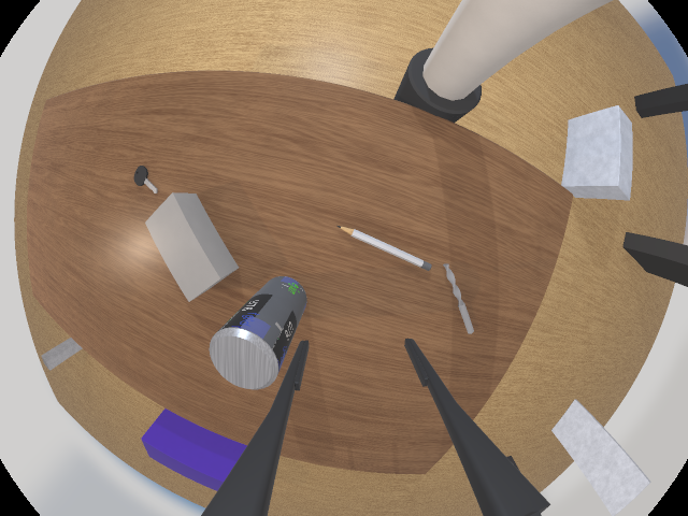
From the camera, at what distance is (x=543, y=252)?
0.26 metres

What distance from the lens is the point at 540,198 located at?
24.8 cm

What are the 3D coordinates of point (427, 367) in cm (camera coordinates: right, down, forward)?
(4.3, 5.7, 11.5)

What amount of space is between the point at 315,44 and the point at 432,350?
4.373ft

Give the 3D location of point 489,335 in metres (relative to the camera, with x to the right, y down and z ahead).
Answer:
(0.199, 0.106, 0.287)

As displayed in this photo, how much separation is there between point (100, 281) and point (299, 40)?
129.0 cm

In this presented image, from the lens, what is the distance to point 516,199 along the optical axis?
25.0 cm

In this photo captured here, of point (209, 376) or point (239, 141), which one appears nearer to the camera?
point (239, 141)

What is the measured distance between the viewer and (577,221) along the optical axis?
3.383 feet

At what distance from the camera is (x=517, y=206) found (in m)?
0.25

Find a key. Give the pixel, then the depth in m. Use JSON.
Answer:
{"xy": [143, 178], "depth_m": 0.248}

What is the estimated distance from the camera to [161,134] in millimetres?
239

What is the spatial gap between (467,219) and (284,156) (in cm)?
21.5

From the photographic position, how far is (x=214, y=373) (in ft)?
1.01

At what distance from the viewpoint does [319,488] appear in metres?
1.53

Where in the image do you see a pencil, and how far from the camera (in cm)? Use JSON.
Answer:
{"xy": [387, 247], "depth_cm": 25.8}

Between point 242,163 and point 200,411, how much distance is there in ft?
1.35

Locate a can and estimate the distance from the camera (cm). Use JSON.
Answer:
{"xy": [259, 334], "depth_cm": 15.0}

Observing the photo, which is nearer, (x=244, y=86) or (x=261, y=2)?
(x=244, y=86)

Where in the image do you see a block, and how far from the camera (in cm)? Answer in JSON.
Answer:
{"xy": [189, 244], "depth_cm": 22.1}

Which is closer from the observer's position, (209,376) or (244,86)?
(244,86)
